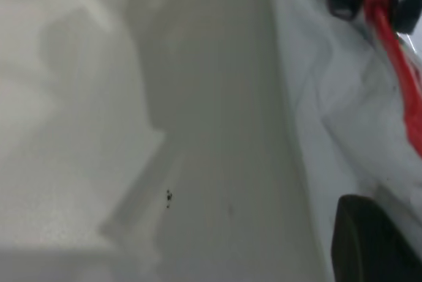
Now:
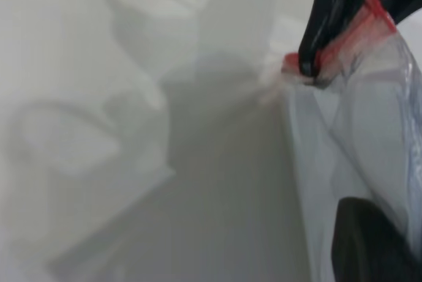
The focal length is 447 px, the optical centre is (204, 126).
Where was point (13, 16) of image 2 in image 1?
out of view
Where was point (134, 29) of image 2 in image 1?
out of view
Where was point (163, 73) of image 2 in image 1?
out of view
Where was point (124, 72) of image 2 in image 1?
out of view
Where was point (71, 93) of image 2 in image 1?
out of view
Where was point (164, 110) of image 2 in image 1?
out of view
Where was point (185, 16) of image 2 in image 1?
out of view
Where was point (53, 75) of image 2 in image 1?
out of view
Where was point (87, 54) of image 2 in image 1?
out of view
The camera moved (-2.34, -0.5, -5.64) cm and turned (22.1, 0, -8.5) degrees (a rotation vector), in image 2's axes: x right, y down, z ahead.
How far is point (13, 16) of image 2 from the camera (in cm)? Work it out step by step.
In image 1: out of view, so can't triangulate
Depth ≈ 27.5 cm
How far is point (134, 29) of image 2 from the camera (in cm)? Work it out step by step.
In image 1: out of view, so can't triangulate
Depth ≈ 31.9 cm
